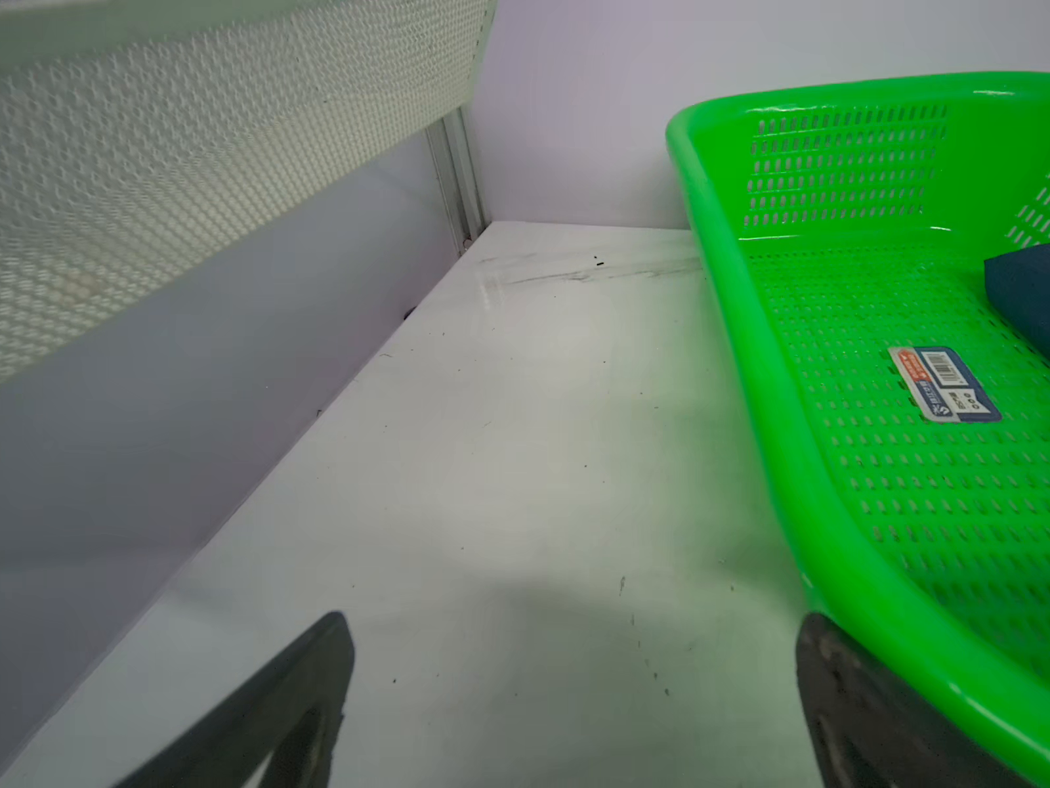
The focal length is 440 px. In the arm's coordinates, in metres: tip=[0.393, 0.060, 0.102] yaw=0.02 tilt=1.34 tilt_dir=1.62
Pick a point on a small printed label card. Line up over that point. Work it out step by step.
Small printed label card: at (944, 383)
Spot straight below the gripper: (597, 756)
Error right in the picture ≈ 0.193 m
Error up in the picture ≈ 0.143 m
Picture right, in the arm's axes = (cos(yaw), sin(yaw)) = (cos(0.02), sin(0.02)) = (1.000, 0.020)
Picture up, in the arm's axes = (-sin(yaw), cos(yaw)) = (-0.020, 1.000)
Move = error right × picture right + error up × picture up = 0.193 × (1.000, 0.020) + 0.143 × (-0.020, 1.000) = (0.190, 0.147) m
Goal = tip + move = (0.393, 0.060) + (0.190, 0.147) = (0.583, 0.207) m
Length of the move = √(0.190² + 0.147²) = 0.240 m
Already lined up (within 0.02 m)? 0.240 ≥ 0.02, so no
